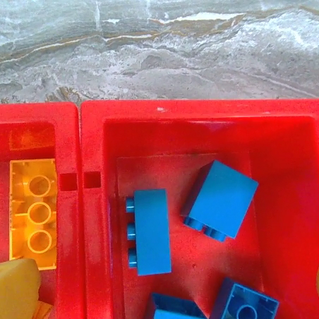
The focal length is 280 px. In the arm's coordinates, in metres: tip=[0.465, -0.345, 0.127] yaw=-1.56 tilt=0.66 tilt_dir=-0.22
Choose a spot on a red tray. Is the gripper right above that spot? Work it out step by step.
Red tray: at (92, 233)
Where the gripper would land: (156, 254)
Gap right in the image ~ -0.031 m
Gap up in the image ~ 0.012 m
Image right, in the arm's axes = (cos(yaw), sin(yaw)) = (cos(-1.56), sin(-1.56)) = (0.011, -1.000)
Image up, in the arm's axes = (-sin(yaw), cos(yaw)) = (1.000, 0.011)
Move = gap right * image right + gap up * image up = -0.031 * (0.011, -1.000) + 0.012 * (1.000, 0.011) = (0.012, 0.031) m
Goal = tip + move = (0.465, -0.345) + (0.012, 0.031) = (0.477, -0.314) m
Length of the move = sqrt(0.012**2 + 0.031**2) = 0.033 m
Lined up (within 0.02 m)? 0.033 >= 0.02, so no
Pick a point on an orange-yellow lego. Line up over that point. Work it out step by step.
Orange-yellow lego: at (34, 215)
Where the gripper would land: (156, 254)
Gap right in the image ~ -0.071 m
Gap up in the image ~ 0.021 m
Image right, in the arm's axes = (cos(yaw), sin(yaw)) = (cos(-1.56), sin(-1.56)) = (0.011, -1.000)
Image up, in the arm's axes = (-sin(yaw), cos(yaw)) = (1.000, 0.011)
Move = gap right * image right + gap up * image up = -0.071 * (0.011, -1.000) + 0.021 * (1.000, 0.011) = (0.020, 0.071) m
Goal = tip + move = (0.465, -0.345) + (0.020, 0.071) = (0.485, -0.274) m
Length of the move = sqrt(0.020**2 + 0.071**2) = 0.074 m
Lined up before the move (within 0.02 m)? 0.074 >= 0.02, so no
